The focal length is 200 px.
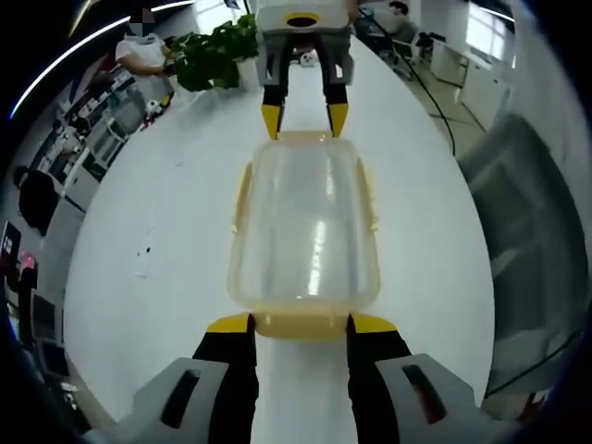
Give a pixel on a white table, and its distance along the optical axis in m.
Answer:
(166,277), 0.257 m

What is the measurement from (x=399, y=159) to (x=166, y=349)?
0.500 metres

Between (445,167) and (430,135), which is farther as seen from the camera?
(430,135)

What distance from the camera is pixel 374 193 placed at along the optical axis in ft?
0.912

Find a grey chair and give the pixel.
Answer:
(527, 231)

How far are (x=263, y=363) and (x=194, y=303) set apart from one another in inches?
4.98

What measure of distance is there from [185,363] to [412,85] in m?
3.153

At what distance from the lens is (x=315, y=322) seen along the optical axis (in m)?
0.108

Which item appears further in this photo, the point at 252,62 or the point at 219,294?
the point at 252,62

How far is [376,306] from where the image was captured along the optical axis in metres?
0.206

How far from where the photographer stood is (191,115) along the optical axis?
520 mm

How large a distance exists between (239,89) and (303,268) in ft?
2.006

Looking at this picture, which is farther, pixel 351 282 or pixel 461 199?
pixel 461 199

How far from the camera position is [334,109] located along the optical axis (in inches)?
7.04

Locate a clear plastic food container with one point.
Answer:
[305, 231]

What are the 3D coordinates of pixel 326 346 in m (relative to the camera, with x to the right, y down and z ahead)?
(0.029, 0.142, 0.192)

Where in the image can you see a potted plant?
(208, 51)

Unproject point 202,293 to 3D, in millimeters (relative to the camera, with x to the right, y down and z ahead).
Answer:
(-140, 100, 240)

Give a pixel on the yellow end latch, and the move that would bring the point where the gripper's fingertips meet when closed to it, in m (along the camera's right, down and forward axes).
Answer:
(301, 326), offset (0.003, 0.013, -0.015)

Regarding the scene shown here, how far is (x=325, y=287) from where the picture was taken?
0.645 ft

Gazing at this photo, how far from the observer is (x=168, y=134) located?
488 mm

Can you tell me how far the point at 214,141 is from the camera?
1.317 ft
